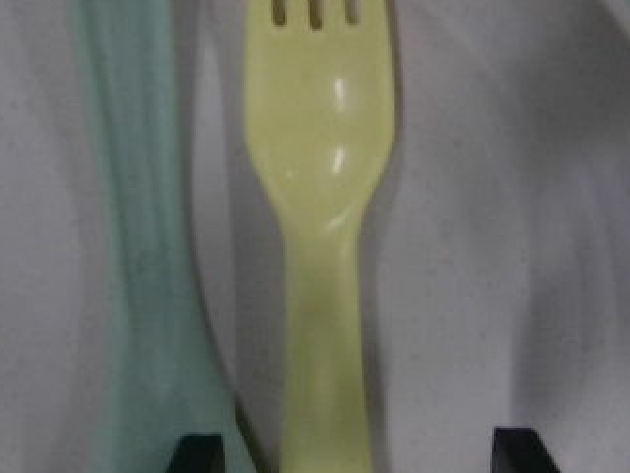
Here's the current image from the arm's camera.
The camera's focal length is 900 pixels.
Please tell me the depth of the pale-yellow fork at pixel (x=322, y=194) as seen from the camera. Somewhere near 15.5 cm.
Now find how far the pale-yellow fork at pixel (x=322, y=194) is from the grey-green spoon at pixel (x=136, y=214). Around 3.4 cm, point to point.
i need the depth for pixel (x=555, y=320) Pixel (x=555, y=320) sits about 17.4 cm away.
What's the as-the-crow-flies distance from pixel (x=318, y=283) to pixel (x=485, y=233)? Looks like 3.3 cm.
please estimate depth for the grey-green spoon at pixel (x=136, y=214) Approximately 16.0 cm.
